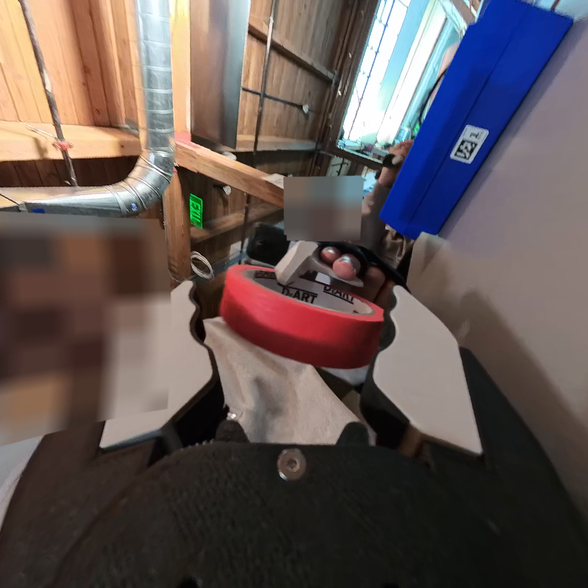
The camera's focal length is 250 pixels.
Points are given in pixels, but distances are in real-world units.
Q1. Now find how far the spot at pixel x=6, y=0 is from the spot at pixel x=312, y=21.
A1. Around 4.203 m.

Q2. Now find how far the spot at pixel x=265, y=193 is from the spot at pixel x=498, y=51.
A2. Around 1.951 m.

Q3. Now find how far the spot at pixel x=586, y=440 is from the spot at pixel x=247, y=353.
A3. Around 0.420 m.

